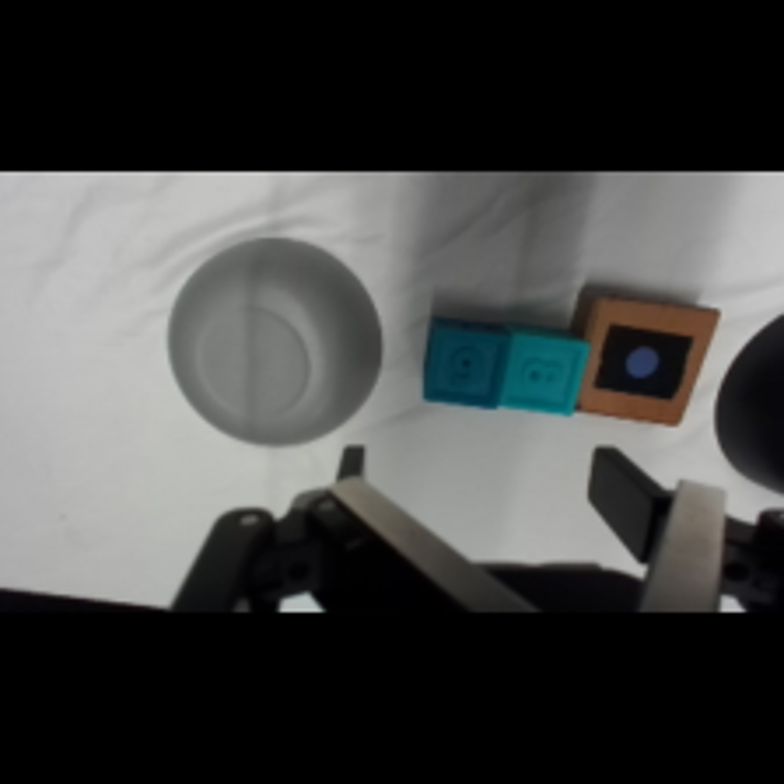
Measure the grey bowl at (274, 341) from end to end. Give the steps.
True span ≈ 15.8 cm
Endpoints: (200, 268), (348, 417)
Apparent span = √((348 − 200)² + (417 − 268)²) = 210 px
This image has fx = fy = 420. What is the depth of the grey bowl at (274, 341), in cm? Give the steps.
Distance = focal length × true span ÷ apparent span = 420 × 15.8 ÷ 210 = 31.6 cm
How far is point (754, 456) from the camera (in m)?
0.36
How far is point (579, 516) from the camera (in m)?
0.40
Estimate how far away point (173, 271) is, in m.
0.35
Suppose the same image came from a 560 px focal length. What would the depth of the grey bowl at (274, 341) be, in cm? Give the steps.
Distance = focal length × true span ÷ apparent span = 560 × 15.8 ÷ 210 = 42.1 cm
